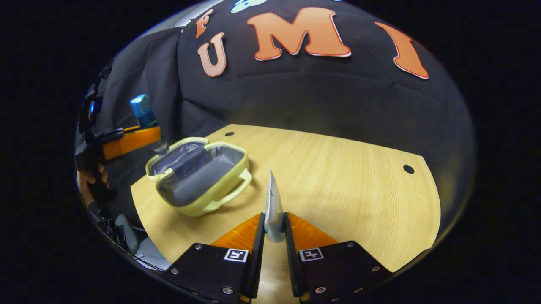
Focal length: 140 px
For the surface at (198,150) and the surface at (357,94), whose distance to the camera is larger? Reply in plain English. The surface at (198,150), by depth.
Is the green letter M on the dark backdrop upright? The letter M is upright, but it is orange rather than green.
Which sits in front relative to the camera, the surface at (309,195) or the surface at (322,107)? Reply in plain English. The surface at (309,195) is closer to the camera.
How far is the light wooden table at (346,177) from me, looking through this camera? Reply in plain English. Estimated at 0.350 m.
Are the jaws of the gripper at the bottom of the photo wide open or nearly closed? The jaws are nearly closed, with a thin pale object between their tips.
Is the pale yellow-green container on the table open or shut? The container is open.
